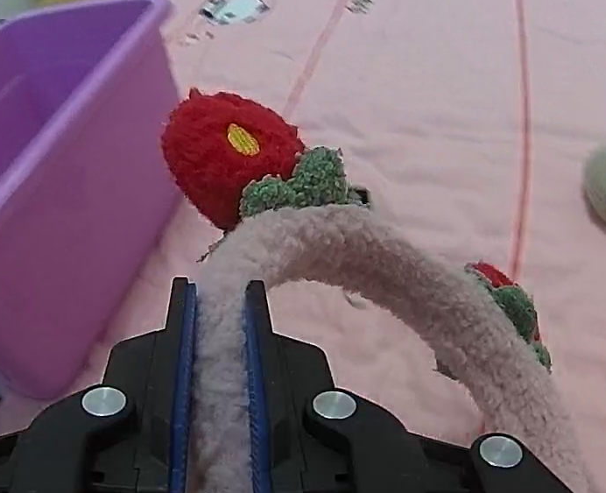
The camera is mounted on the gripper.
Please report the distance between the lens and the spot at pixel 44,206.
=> 33.6 cm
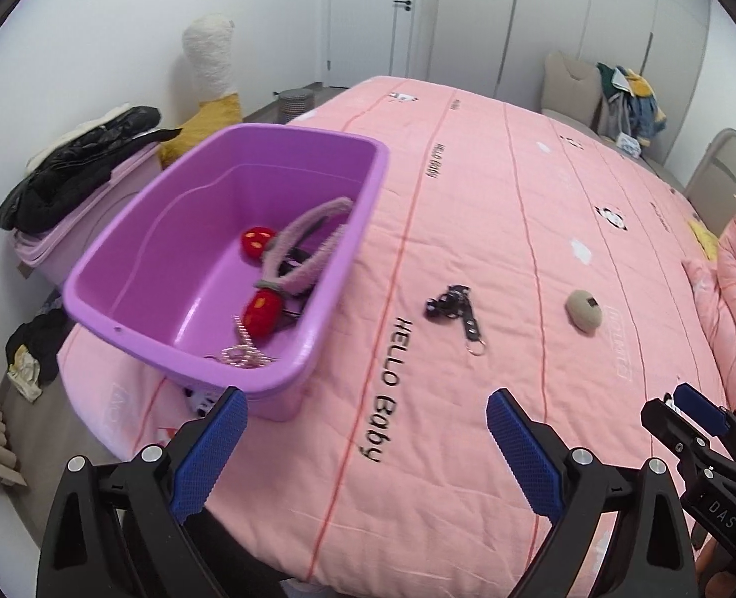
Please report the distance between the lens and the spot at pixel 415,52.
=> 208.7 cm
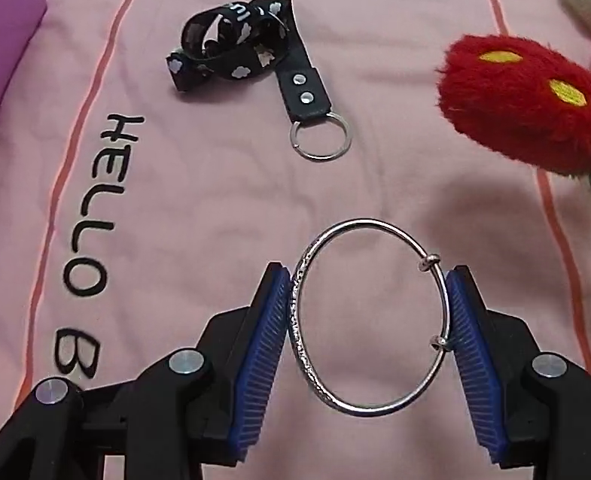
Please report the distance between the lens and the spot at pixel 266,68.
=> 23.5 cm
